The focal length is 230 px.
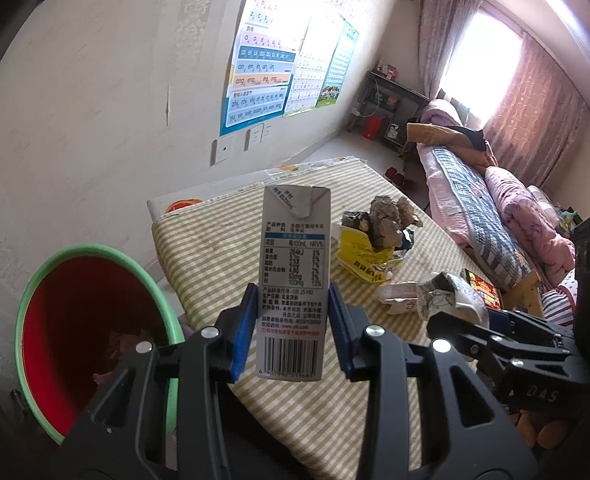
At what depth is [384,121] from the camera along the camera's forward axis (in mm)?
2176

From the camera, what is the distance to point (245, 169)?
34.45 inches

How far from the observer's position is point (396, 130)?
2.128m

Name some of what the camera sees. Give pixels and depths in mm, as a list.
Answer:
- worktop [325, 388]: 194 mm
- milk carton [295, 273]: 113 mm

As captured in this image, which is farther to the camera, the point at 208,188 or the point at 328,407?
the point at 208,188

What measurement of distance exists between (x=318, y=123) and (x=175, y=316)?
1.440m

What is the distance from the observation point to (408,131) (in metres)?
1.289

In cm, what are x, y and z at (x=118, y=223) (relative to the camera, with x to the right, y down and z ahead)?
(-41.6, -2.0, 42.2)

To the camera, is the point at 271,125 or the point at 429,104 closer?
the point at 271,125

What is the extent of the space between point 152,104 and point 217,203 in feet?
0.918

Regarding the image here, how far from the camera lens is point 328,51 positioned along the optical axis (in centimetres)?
87.4

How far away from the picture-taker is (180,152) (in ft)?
1.684

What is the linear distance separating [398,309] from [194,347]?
0.267 metres

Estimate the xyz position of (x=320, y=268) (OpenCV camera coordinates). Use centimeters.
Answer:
(1.4, 1.9, 11.3)

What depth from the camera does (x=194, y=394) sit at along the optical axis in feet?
0.155

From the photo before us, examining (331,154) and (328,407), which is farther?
(331,154)

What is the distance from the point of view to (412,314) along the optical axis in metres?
0.286

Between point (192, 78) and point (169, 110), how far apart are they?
0.093 meters
